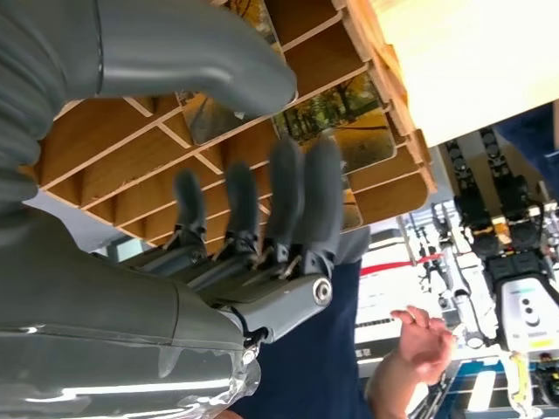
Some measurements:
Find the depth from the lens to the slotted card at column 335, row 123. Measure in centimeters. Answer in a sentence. The slotted card at column 335, row 123 is at a depth of 17.6 cm.
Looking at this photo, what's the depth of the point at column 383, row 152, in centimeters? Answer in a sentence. The z-distance from the camera to the point at column 383, row 152 is 17.9 cm.
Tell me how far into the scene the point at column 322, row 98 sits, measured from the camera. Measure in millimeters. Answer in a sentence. The point at column 322, row 98 appears at a camera distance of 172 mm.
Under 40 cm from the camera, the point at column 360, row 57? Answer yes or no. yes
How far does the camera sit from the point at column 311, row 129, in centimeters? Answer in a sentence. The depth of the point at column 311, row 129 is 17.9 cm.
